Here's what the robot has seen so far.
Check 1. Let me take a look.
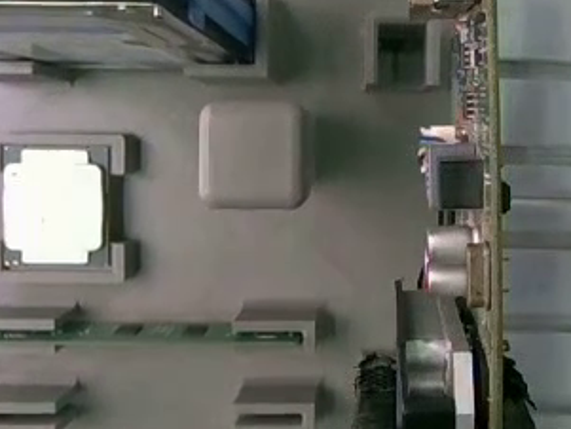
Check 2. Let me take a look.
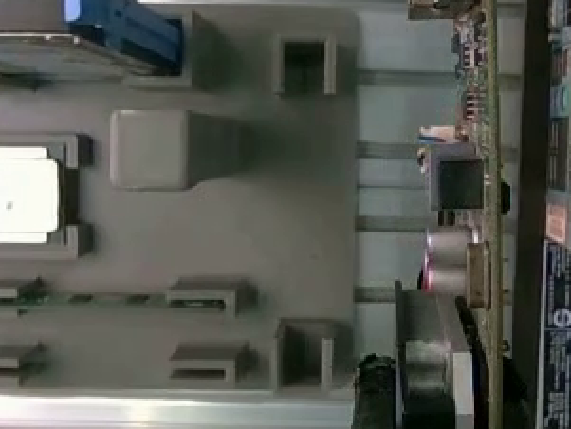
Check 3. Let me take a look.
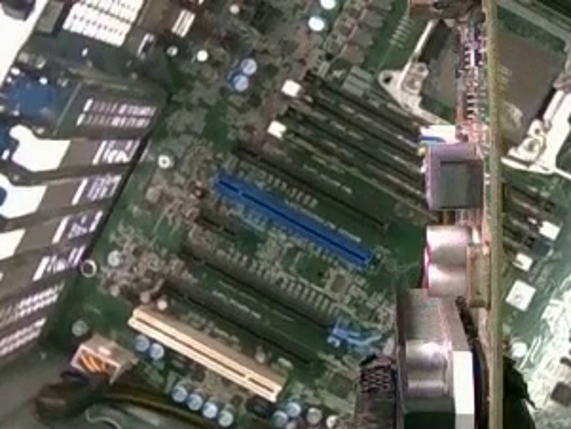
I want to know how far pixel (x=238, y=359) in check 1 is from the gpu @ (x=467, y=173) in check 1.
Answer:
23.9 cm
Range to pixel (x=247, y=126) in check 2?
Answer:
40.6 cm
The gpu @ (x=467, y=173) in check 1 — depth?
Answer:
13.0 cm
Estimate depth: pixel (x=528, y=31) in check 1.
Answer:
32.7 cm
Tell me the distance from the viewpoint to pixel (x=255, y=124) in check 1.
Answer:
20.2 cm
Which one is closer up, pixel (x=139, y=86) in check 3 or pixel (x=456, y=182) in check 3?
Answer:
pixel (x=456, y=182) in check 3
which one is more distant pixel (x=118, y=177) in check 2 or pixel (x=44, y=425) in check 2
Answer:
pixel (x=44, y=425) in check 2
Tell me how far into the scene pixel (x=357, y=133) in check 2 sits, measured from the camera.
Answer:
39.9 cm
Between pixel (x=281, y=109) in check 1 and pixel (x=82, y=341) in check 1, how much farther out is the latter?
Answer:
13.0 cm
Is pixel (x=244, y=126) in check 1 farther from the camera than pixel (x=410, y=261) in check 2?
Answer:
no
